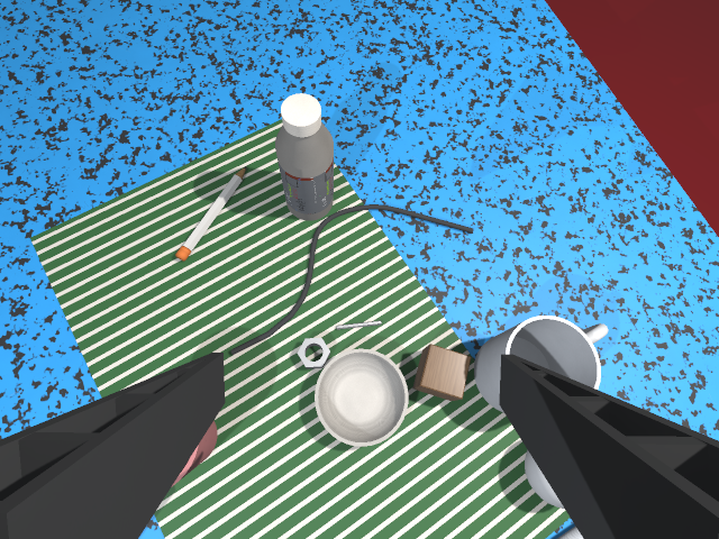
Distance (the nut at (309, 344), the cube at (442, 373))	0.119 meters.
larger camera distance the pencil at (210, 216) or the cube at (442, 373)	The pencil.
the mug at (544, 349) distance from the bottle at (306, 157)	0.276 meters.
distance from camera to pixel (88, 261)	0.419 meters.
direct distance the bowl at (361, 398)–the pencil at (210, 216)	0.229 meters.
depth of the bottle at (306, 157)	0.348 meters.
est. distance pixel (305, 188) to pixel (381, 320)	0.143 meters.
